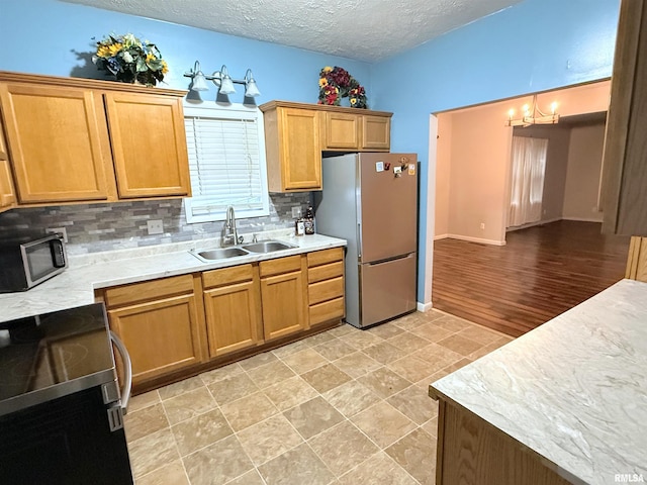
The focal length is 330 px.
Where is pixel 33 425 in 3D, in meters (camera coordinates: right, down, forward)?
(-0.91, 0.58, 1.03)

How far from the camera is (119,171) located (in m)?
2.24

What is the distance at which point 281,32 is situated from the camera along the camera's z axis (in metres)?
2.85

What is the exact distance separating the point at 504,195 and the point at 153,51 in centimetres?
611

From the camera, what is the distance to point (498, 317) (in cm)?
339

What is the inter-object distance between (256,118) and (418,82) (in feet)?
5.39

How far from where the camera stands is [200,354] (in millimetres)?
2500

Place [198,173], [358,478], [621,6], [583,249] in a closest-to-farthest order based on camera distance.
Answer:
[621,6]
[358,478]
[198,173]
[583,249]

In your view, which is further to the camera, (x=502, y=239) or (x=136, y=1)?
(x=502, y=239)

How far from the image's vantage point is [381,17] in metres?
2.61

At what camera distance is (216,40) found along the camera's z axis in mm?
2801

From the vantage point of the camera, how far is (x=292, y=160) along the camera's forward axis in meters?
3.01

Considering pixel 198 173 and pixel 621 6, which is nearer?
pixel 621 6

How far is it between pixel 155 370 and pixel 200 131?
6.43 ft

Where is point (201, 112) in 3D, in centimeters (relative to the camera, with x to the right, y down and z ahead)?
(-106, -113, 284)

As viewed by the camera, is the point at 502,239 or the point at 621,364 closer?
the point at 621,364

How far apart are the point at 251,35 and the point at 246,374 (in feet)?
9.43

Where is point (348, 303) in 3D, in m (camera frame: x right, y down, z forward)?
(0.25, 0.62, 3.33)

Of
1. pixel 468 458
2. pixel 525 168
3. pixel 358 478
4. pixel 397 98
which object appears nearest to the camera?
pixel 468 458

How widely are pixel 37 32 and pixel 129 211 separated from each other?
128cm

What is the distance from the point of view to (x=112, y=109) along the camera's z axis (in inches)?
85.7

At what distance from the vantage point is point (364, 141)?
343cm

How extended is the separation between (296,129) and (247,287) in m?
1.47
